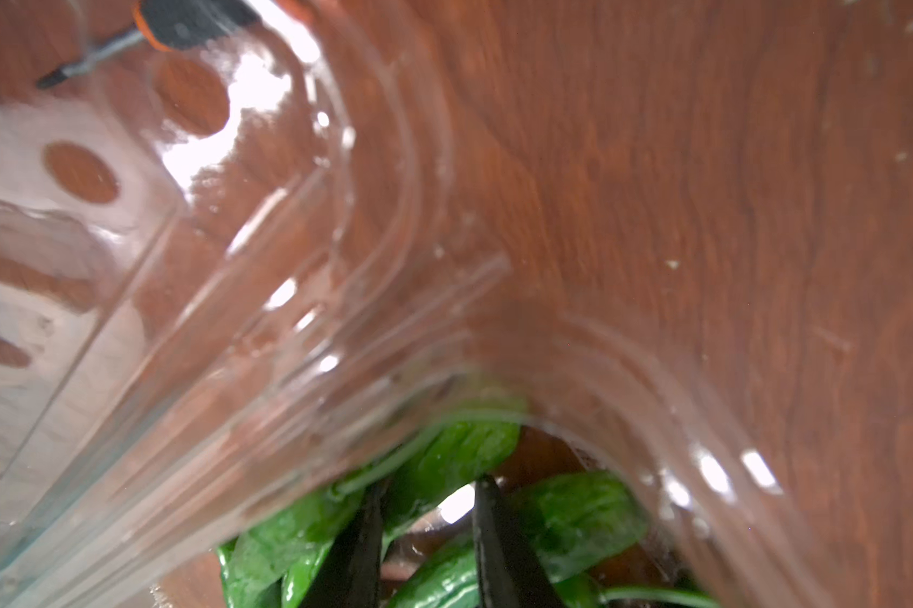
Which side of the screwdriver seen at (x=188, y=11) needs a block so the pepper seen at (x=580, y=514) can't slide sideways into it, right or left, from the camera's view?
=> right
To keep the screwdriver seen at (x=188, y=11) from colliding with the pepper seen at (x=580, y=514), which sideways direction in the image should it not be moved, right or left?
=> right
